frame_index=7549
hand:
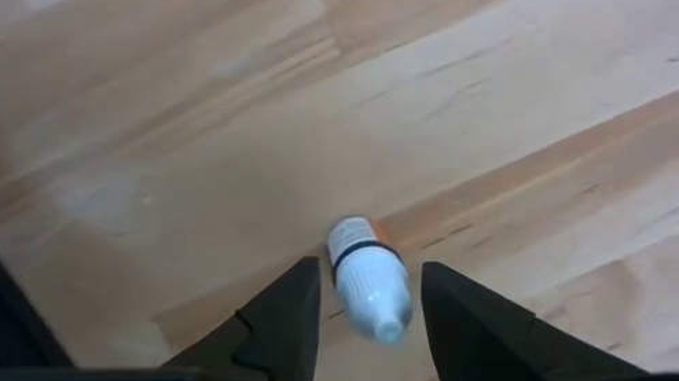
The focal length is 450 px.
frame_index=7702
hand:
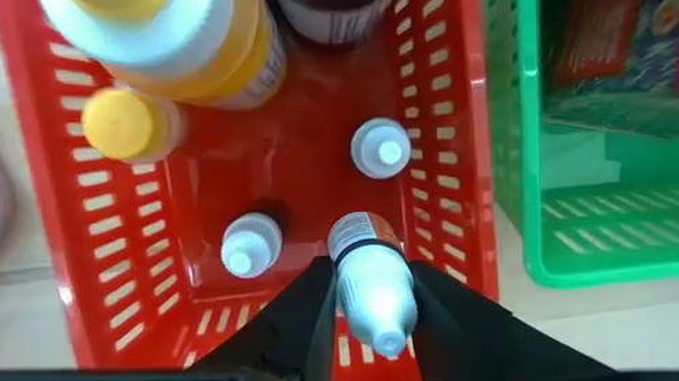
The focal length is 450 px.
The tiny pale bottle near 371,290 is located 21 mm from the end effector's fingertips.
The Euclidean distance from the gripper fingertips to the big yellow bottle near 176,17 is 71 mm.
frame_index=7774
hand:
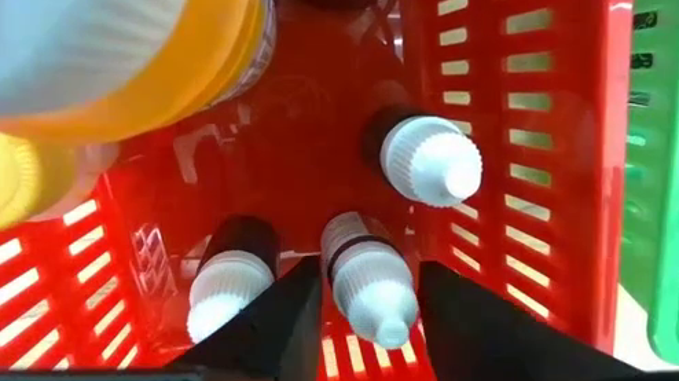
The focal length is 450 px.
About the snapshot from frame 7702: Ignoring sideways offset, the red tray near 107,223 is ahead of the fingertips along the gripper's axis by 23 mm.
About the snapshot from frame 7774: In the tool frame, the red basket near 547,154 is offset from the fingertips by 30 mm to the right, 35 mm up and 16 mm back.
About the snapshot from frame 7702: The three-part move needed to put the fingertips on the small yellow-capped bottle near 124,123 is 56 mm to the left, 38 mm up and 3 mm forward.
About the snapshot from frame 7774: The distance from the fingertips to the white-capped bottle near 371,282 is 23 mm.
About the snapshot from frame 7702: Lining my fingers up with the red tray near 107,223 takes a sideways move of 75 mm to the left.
